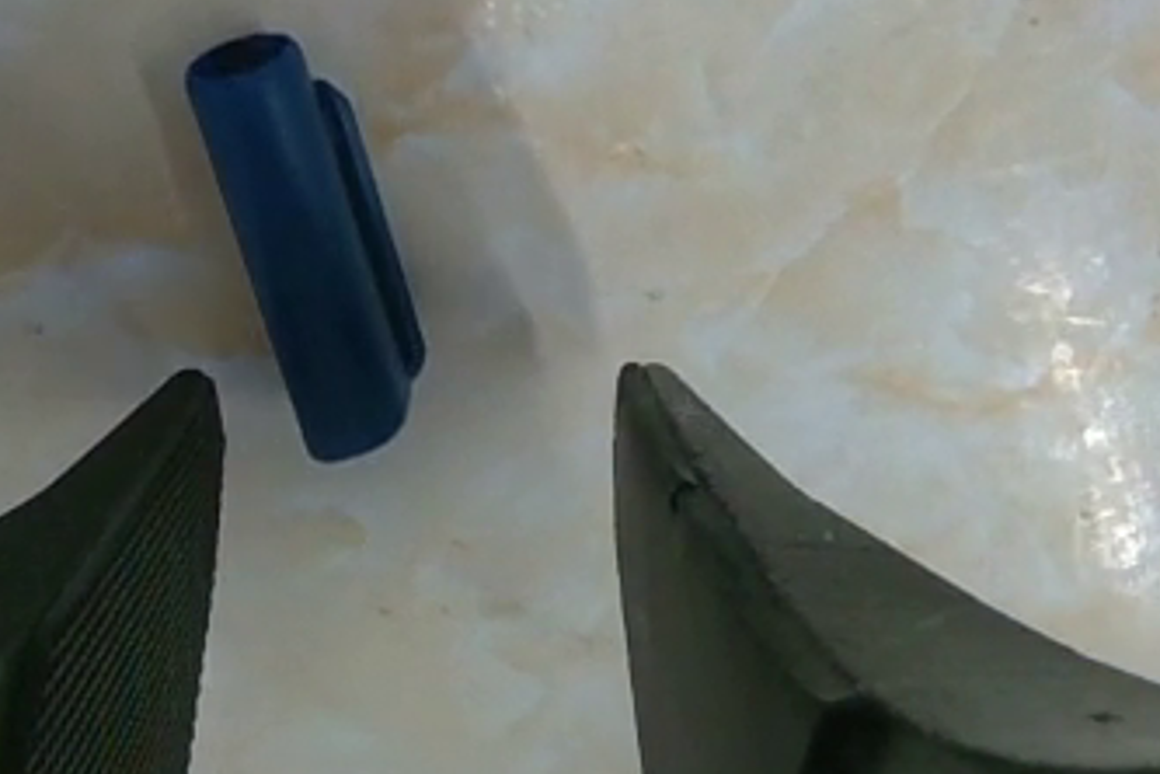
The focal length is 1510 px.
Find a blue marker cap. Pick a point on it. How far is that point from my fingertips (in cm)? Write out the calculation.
Where the fingertips would meet: pixel (417, 407), depth ~ 14.9 cm
Blue marker cap: pixel (287, 158), depth ~ 13.6 cm
Forward = object depth - fingertip depth = 13.6 - 14.9 = -1.3 cm
Right of the fingertips ~ -1.2 cm
Down from the fingertips ~ -2.4 cm
Distance = sqrt(forward**2 + right**2 + down**2) = sqrt((-1.3)**2 + (-1.2)**2 + (-2.4)**2) = 3.0 cm
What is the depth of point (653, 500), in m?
0.12
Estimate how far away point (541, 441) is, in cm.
16.6
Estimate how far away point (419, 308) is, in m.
0.16
